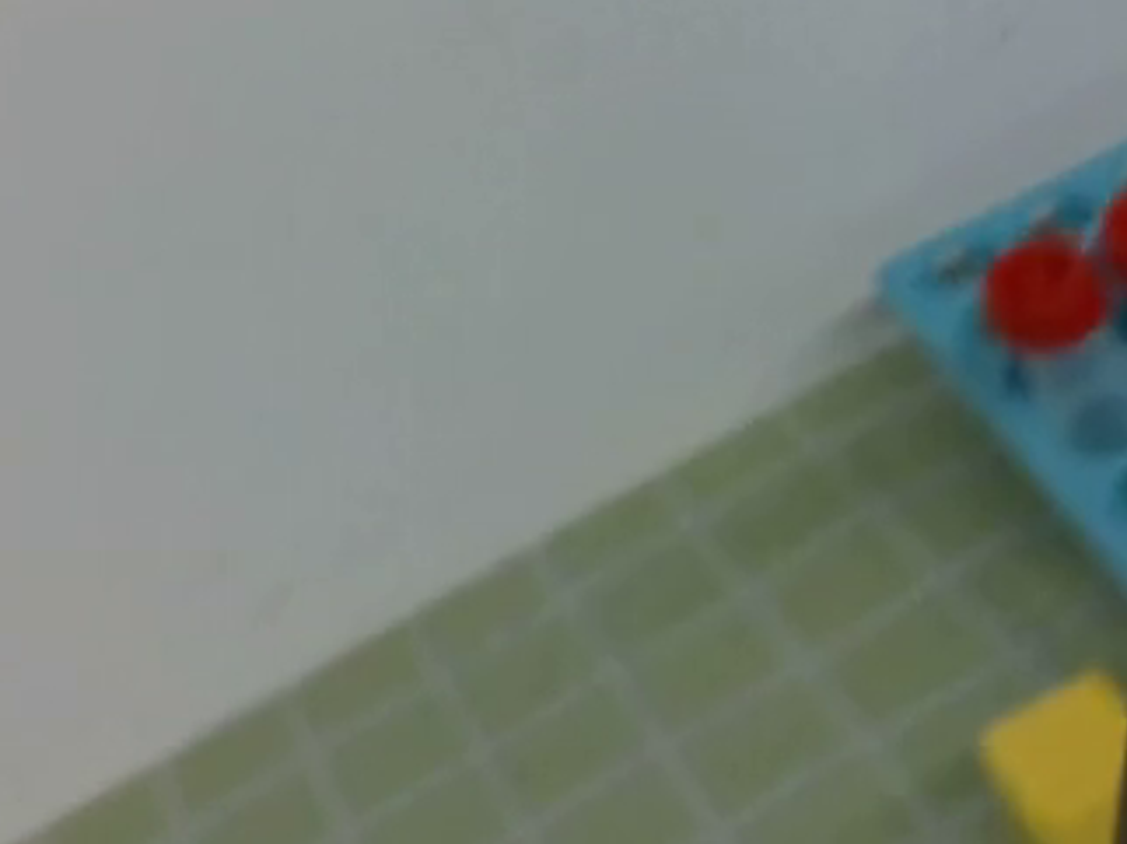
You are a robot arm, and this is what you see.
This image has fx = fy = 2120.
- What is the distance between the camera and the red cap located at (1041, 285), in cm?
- 61.5 centimeters
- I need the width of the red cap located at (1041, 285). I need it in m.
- 0.033 meters
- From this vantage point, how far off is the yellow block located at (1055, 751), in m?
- 0.553 meters
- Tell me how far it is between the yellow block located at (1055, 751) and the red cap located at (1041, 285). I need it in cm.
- 13.6 centimeters
